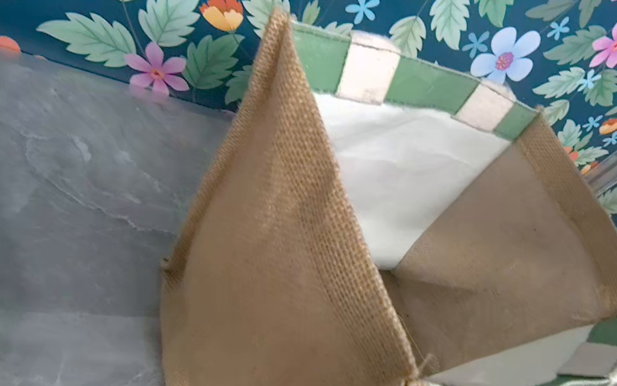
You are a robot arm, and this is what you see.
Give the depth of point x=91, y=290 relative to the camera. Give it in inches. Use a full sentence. The estimated depth of point x=91, y=290 from the camera is 13.8 inches.
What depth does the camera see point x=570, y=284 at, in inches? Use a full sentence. The distance between the camera and point x=570, y=284 comes out to 11.9 inches.
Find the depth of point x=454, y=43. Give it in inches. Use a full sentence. The estimated depth of point x=454, y=43 from the camera is 20.4 inches.
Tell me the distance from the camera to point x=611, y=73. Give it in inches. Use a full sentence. From the viewpoint of this photo, point x=611, y=73 is 22.7 inches away.
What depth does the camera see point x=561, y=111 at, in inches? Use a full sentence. The camera sees point x=561, y=111 at a depth of 24.3 inches.
